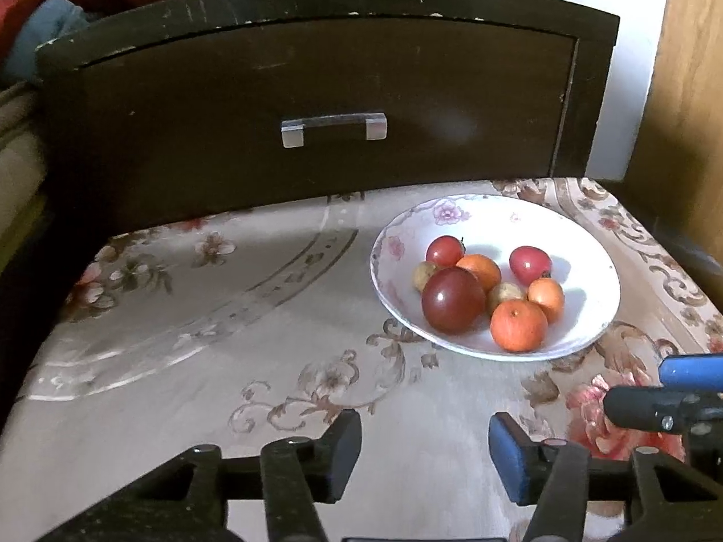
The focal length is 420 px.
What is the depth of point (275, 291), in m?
0.293
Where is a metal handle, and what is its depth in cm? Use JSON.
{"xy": [377, 125], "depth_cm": 31.1}
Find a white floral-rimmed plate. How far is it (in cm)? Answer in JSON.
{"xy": [491, 225], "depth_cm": 33.6}
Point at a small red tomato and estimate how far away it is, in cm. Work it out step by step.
Location: (529, 264)
Edges: (512, 271), (548, 255)
Size in pixels = sqrt((548 - 512)^2 + (271 - 255)^2) = 39 px
True size ≈ 2.8 cm
Depth = focal length * true size / size in pixels = 420 * 2.8 / 39 = 30.2 cm
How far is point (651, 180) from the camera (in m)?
0.790
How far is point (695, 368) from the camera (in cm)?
16.2
